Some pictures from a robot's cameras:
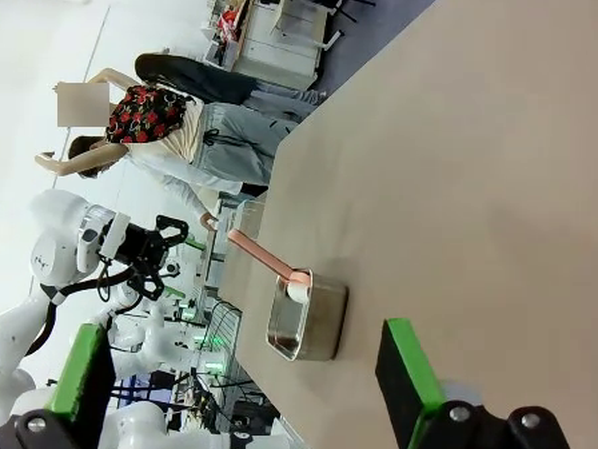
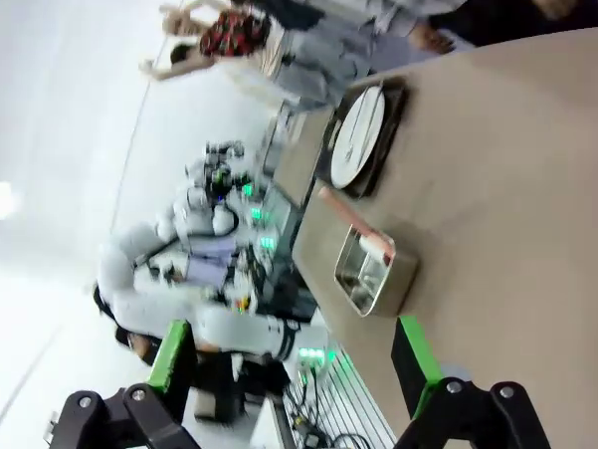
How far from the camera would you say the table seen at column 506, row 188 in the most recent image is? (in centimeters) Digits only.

39.4

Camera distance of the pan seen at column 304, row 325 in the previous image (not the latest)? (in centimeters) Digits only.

60.8

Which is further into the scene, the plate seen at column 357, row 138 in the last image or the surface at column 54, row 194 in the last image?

surface at column 54, row 194 in the last image

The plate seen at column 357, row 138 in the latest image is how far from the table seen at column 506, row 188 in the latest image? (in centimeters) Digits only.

51.0

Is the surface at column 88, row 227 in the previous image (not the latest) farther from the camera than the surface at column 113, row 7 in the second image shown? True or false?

False.

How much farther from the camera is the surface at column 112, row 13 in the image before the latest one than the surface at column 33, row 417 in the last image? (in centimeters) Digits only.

181.4

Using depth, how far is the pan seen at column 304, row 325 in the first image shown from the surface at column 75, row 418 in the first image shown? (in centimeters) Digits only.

52.0

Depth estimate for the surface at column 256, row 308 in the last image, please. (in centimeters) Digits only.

212.6

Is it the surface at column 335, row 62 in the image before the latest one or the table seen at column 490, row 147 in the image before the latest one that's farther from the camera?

surface at column 335, row 62 in the image before the latest one

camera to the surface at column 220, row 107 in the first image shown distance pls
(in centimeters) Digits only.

196.5

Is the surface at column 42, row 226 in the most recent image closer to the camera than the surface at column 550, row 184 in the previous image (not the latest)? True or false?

False.

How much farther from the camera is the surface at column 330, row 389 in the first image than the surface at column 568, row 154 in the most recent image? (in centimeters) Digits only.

31.2

